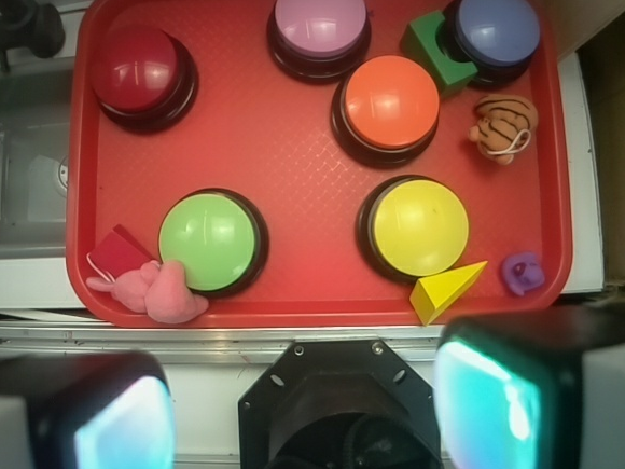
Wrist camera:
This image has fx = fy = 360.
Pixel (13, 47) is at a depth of 29 centimeters.
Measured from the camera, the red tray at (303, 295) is 29 centimeters away.
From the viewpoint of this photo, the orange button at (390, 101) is 27 centimeters away.
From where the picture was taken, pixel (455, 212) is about 27 centimeters away.
